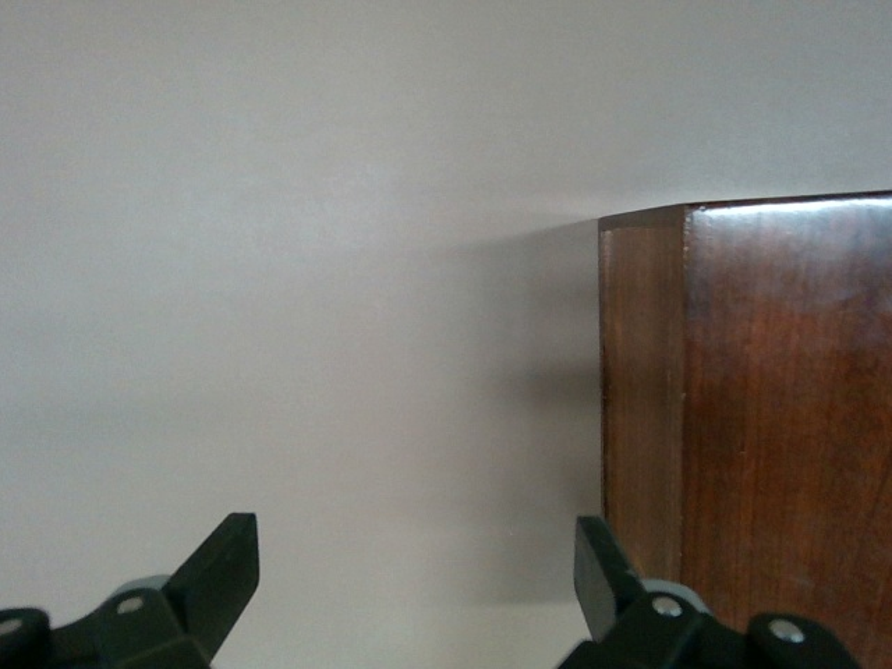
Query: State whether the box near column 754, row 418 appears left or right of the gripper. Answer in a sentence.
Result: The side of the gripper that the box near column 754, row 418 is on is the right.
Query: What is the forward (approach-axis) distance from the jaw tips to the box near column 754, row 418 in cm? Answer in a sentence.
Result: Counting only the direction the gripper points, the box near column 754, row 418 is ahead of the jaw tips by 16.3 cm.
